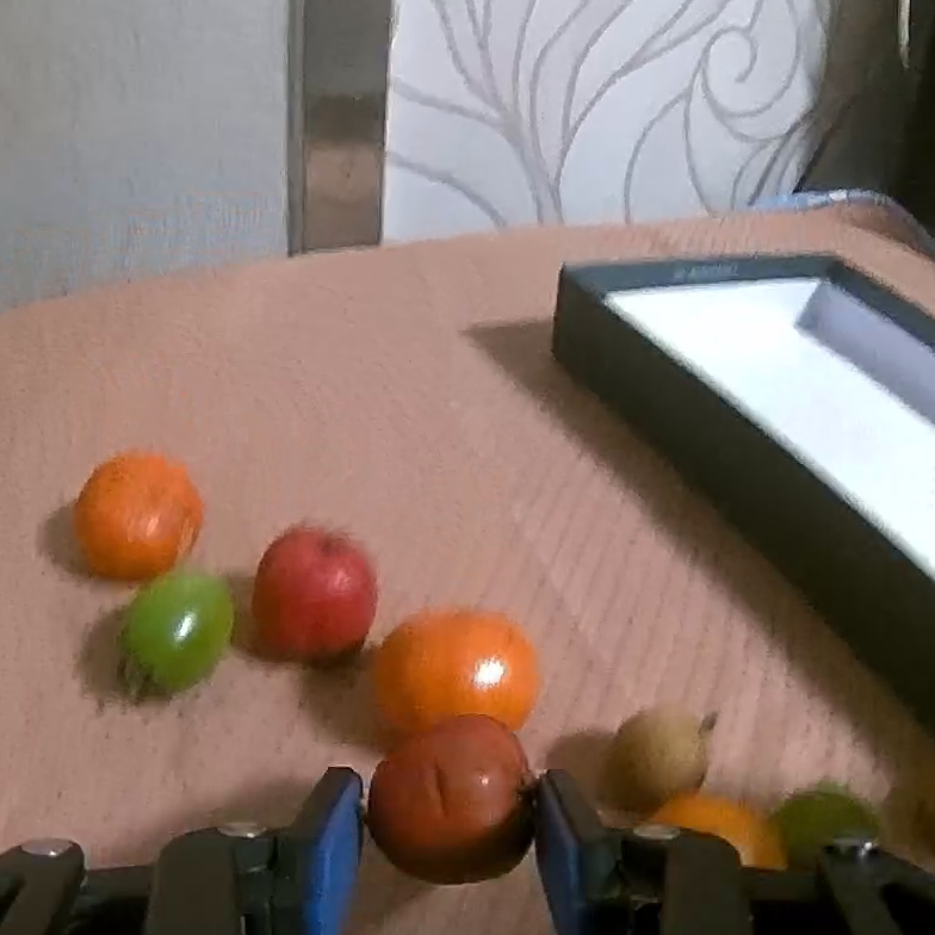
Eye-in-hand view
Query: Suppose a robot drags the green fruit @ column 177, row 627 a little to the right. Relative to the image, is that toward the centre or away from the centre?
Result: toward the centre
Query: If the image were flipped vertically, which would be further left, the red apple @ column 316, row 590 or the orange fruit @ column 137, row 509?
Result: the orange fruit
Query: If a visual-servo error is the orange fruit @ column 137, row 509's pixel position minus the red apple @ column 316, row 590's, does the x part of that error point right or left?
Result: left
